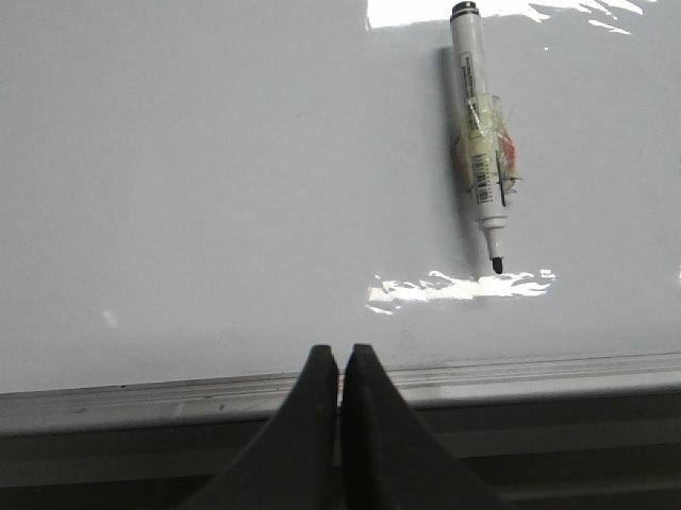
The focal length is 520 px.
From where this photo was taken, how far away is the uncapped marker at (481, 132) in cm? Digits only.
25.1
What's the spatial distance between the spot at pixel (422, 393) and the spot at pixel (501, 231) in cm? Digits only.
9.1
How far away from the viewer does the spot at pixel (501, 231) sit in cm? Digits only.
26.9
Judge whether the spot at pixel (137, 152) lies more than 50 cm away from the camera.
No.
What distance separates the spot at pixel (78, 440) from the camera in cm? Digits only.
25.1
